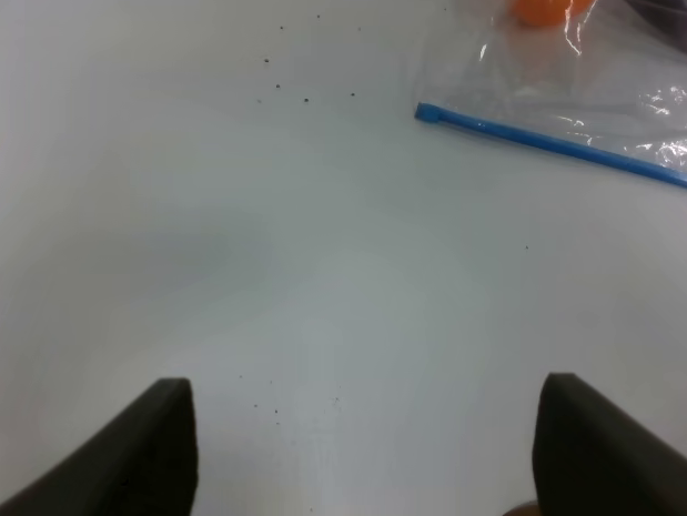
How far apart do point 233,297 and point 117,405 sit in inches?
3.33

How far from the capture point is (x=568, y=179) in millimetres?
449

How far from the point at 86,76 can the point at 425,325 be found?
0.29 m

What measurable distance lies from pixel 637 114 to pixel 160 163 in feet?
1.09

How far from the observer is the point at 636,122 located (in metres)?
0.48

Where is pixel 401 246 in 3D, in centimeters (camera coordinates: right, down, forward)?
(3.6, -0.7, 41.5)

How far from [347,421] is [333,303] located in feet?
0.23

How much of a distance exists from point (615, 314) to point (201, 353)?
240 mm

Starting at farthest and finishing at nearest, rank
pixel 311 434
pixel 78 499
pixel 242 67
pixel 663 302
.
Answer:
pixel 242 67 → pixel 663 302 → pixel 311 434 → pixel 78 499

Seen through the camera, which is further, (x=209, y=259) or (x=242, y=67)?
(x=242, y=67)

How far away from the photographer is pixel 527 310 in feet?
1.30

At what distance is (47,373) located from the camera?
0.36 meters

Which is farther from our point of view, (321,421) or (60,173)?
(60,173)

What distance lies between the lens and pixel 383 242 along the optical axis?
1.365 feet

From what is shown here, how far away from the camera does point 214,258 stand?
40.4 cm

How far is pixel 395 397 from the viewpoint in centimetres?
36.4

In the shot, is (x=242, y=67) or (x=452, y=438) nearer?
(x=452, y=438)

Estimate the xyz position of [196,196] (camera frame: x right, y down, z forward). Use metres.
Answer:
(-0.092, -0.039, 0.427)

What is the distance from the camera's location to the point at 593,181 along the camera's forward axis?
0.45 m

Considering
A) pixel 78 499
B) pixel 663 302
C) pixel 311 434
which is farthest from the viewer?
pixel 663 302

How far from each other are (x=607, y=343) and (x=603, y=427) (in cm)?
31.1

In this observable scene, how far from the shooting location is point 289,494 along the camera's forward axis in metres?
0.34

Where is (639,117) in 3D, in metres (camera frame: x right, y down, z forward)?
(0.210, -0.100, 0.481)
